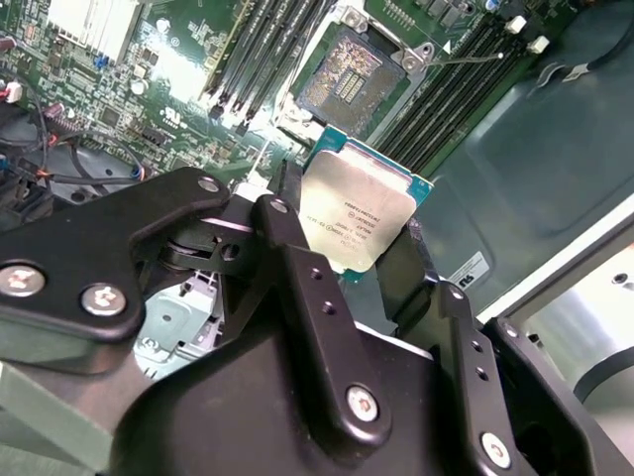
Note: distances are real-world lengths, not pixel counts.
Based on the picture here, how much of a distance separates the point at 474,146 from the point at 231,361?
0.854ft

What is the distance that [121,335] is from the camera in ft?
0.192

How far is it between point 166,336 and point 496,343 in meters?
0.247

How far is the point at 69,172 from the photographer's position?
0.968ft

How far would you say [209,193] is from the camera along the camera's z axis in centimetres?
10.1

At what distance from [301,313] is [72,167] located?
0.972 ft

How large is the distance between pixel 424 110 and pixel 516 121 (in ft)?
0.196

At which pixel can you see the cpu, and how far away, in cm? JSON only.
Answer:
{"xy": [359, 210], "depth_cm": 14.4}

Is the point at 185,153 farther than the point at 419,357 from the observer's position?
Yes

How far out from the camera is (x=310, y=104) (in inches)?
10.65

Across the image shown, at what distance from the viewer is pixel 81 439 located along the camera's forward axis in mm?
56

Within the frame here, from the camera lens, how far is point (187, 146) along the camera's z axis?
29.3 centimetres

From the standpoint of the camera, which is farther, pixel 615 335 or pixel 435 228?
pixel 615 335

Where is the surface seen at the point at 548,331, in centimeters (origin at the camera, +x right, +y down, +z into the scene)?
(21.2, 8.8, 35.5)

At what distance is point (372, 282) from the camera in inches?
12.01

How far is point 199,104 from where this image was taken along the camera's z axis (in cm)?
27.6

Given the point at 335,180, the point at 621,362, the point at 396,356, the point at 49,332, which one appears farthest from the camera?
the point at 621,362

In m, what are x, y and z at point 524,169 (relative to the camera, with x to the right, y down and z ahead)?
(0.117, -0.037, 0.219)
